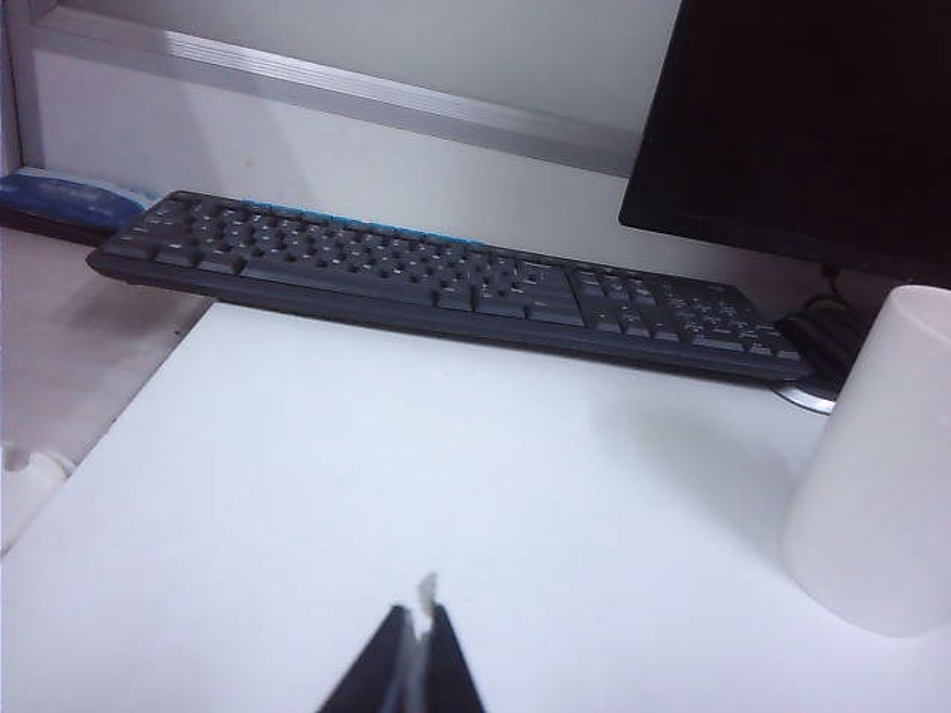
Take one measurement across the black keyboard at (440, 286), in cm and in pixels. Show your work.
Real span ~ 42.6 cm
Opposite edges: (120, 231), (799, 349)
Span in pixels = sqrt((799 - 120)**2 + (349 - 231)**2) = 689 px
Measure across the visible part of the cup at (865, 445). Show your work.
Real span ~ 11.4 cm
Opposite edges: (865, 342), (865, 629)
Span in pixels = 629 - 342 = 287 px
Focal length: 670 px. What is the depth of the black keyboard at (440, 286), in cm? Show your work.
Distance = focal length * real span / span in pixels = 670 * 42.6 / 689 = 41.4 cm
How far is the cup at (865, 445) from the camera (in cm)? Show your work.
Distance = focal length * real span / span in pixels = 670 * 11.4 / 287 = 26.6 cm
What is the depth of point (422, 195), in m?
0.58
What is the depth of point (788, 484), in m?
0.35
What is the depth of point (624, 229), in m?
0.60
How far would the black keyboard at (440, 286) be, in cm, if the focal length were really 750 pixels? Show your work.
Distance = focal length * real span / span in pixels = 750 * 42.6 / 689 = 46.4 cm
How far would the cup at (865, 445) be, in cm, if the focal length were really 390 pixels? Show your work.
Distance = focal length * real span / span in pixels = 390 * 11.4 / 287 = 15.5 cm
